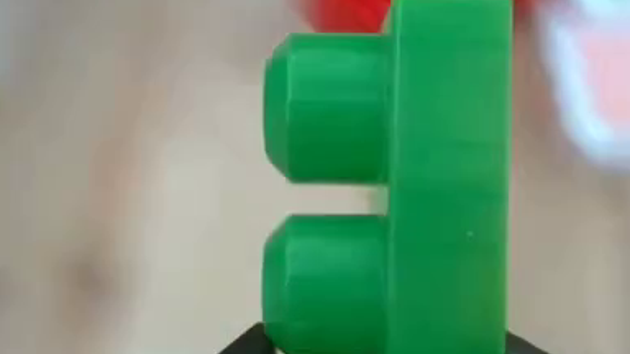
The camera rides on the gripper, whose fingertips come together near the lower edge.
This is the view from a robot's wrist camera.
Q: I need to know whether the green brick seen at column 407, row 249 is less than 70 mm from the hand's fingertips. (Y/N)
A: Y.
